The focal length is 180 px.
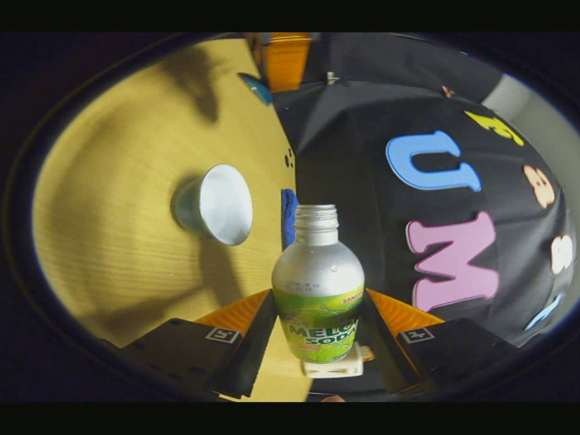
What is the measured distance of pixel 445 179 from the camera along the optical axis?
416 mm

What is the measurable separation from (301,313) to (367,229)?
0.472 meters

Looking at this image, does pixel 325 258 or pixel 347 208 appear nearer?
pixel 325 258

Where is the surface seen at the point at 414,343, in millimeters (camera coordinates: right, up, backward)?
(53, -63, -45)

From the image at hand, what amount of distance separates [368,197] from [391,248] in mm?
191

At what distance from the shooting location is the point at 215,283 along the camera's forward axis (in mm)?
176

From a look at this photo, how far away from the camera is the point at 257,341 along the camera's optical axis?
76mm

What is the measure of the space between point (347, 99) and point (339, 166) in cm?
35.1

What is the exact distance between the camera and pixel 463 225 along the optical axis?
0.362m

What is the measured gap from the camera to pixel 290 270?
10.9 cm

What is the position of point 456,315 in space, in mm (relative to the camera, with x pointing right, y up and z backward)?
(508, -341, -286)

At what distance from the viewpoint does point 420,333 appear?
51 mm

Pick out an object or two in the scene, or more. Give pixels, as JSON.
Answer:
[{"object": "teacup", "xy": [215, 205]}]

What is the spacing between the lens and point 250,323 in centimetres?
8.6

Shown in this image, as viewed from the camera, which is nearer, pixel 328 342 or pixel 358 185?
pixel 328 342

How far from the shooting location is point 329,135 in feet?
2.205

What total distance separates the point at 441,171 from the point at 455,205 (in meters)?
0.140
